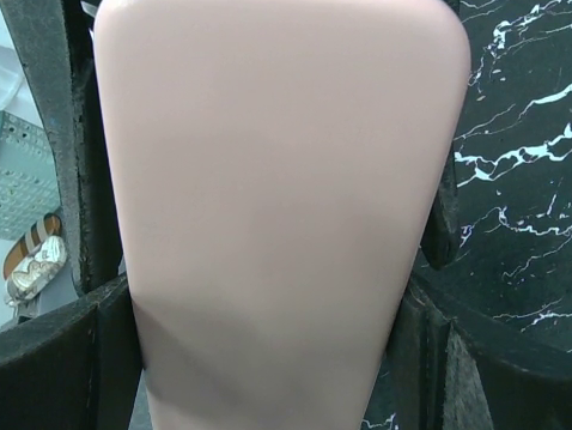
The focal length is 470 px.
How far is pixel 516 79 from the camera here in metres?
0.408

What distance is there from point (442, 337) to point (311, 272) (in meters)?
0.032

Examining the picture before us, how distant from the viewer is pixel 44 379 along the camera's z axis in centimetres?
7.9

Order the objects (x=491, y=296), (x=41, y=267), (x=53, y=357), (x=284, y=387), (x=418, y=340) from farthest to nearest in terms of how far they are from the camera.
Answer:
(x=41, y=267) > (x=491, y=296) > (x=284, y=387) > (x=418, y=340) > (x=53, y=357)

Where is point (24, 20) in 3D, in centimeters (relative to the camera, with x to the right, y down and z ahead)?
(-7.2, -5.4, 13.1)

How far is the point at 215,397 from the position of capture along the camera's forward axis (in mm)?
137

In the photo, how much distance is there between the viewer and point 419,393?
11.3cm

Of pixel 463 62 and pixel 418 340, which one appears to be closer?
pixel 463 62

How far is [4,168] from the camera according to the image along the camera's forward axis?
75.8 cm

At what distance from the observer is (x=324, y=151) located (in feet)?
0.302

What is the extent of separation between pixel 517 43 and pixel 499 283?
0.733 feet

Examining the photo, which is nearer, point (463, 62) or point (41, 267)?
point (463, 62)

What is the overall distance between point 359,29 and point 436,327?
62mm

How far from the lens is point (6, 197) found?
801mm

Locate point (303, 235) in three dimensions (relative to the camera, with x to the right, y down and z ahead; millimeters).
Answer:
(4, 4, 104)

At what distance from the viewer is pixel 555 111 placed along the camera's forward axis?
375 millimetres

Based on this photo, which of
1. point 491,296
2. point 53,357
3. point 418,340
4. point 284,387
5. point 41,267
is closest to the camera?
point 53,357

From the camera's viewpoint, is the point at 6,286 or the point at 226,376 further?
the point at 6,286

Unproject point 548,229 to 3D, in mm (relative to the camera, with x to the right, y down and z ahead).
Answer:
(196, 11, 345)

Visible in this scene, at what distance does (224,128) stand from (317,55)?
2.2 centimetres

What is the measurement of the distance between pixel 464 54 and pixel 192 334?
0.091 metres

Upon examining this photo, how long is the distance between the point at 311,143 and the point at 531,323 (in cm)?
30.5

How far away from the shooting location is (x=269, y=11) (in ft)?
0.256
